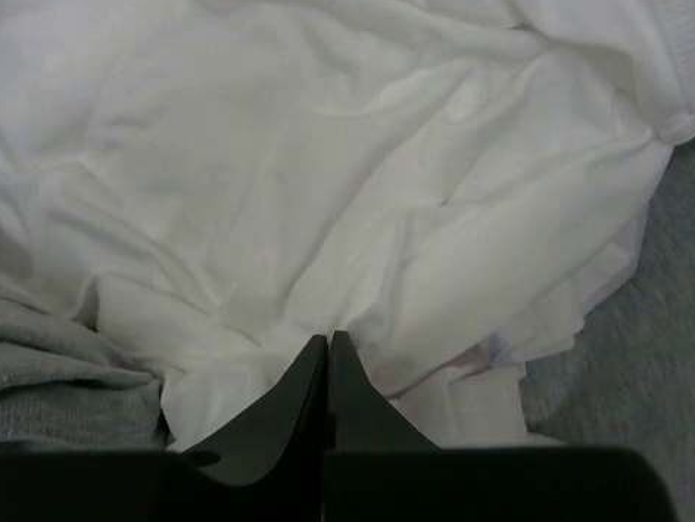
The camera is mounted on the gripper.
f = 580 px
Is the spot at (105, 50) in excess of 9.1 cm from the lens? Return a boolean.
true
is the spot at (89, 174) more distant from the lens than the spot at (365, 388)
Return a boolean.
true
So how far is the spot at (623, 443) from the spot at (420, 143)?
9 cm
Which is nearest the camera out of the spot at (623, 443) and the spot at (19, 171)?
the spot at (623, 443)
